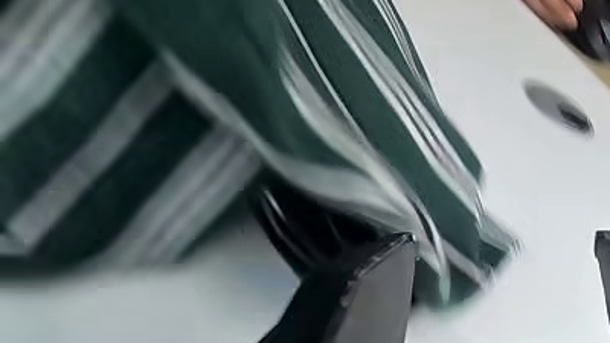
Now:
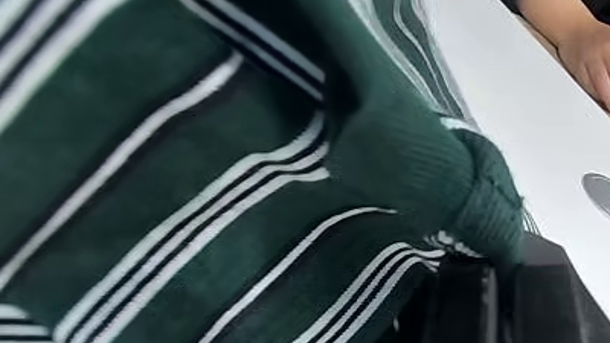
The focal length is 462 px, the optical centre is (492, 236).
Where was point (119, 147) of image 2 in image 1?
out of view
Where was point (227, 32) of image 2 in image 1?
out of view
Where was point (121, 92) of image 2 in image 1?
out of view
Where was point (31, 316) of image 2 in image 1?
out of view
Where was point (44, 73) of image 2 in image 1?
out of view
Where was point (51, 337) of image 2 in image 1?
out of view
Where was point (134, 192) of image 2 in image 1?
out of view
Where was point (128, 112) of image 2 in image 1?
out of view
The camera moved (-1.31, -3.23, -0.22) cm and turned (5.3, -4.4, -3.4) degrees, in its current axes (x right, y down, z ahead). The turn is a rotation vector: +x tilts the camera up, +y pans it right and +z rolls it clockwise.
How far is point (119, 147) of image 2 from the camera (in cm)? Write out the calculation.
Match in image 1: out of view, so can't triangulate
Estimated depth ≈ 7.6 cm
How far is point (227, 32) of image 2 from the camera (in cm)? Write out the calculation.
Match in image 1: out of view, so can't triangulate
Estimated depth ≈ 7.5 cm
